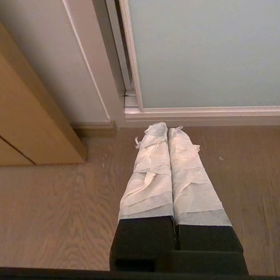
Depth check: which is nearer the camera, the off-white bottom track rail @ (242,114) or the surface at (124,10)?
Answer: the surface at (124,10)
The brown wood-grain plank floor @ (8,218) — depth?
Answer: 73.8cm
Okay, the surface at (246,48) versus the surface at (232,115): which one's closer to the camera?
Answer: the surface at (246,48)
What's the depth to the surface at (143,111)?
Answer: 78.7cm
